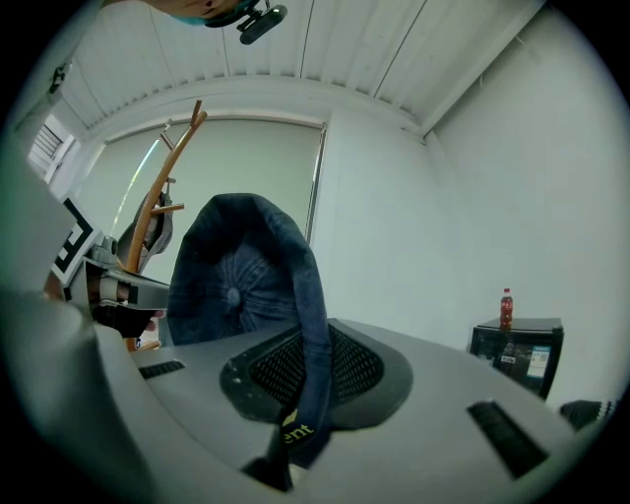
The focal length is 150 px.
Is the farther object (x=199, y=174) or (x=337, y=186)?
(x=199, y=174)

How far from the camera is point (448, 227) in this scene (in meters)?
0.911

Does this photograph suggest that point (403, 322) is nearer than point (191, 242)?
No

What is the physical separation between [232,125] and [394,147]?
146.3cm

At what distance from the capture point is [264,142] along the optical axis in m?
1.054

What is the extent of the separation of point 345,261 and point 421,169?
3.485 ft

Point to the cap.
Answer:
(236, 286)

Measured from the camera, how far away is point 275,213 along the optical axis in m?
0.106

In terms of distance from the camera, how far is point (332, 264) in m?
0.702

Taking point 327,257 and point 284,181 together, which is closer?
point 327,257

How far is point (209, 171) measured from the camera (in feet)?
3.072

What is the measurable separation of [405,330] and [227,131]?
2041mm

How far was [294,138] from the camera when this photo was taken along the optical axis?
1104 millimetres

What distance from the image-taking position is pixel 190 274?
0.402 ft

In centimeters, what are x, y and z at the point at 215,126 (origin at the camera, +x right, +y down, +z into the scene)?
(-98.6, -119.6, 102.5)

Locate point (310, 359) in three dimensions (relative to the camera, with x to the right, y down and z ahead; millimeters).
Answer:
(-4, 72, 84)

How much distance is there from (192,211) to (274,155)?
0.748 meters

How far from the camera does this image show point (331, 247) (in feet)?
2.356
